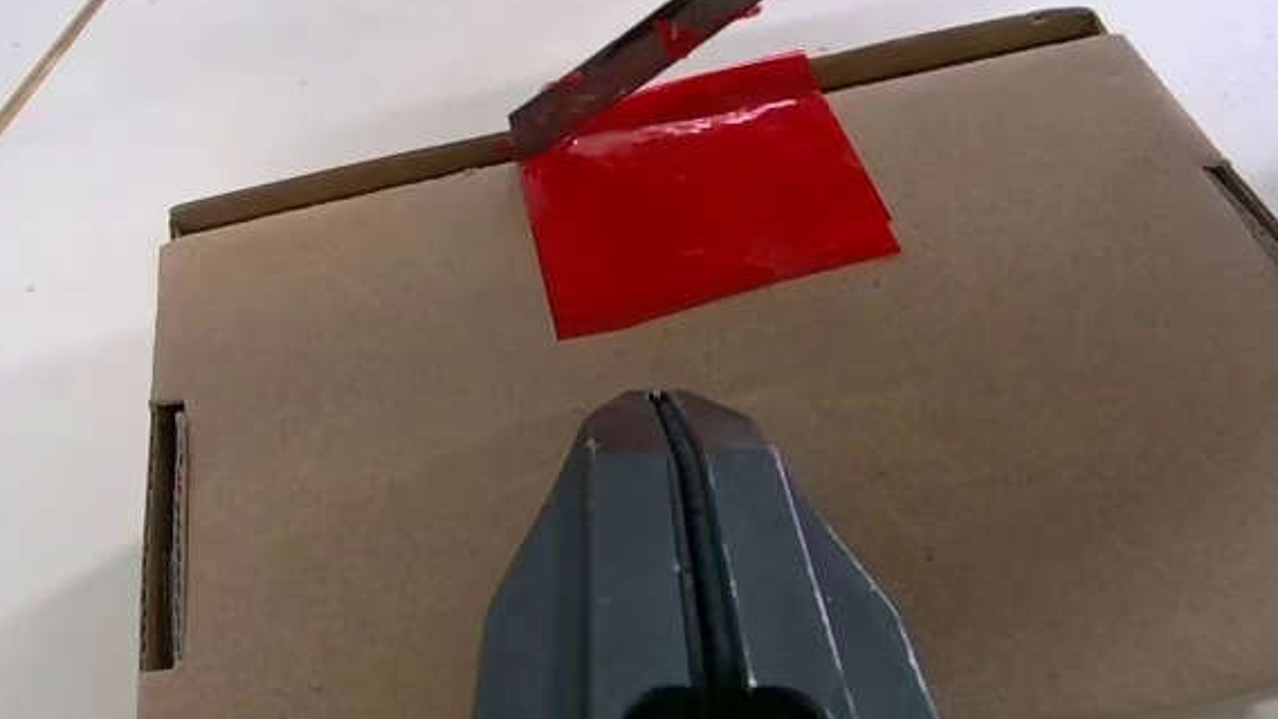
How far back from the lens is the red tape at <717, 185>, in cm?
12.5 cm
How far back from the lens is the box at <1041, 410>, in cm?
10.3 cm
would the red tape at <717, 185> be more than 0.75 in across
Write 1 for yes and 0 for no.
1
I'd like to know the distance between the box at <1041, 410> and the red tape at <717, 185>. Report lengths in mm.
52 mm
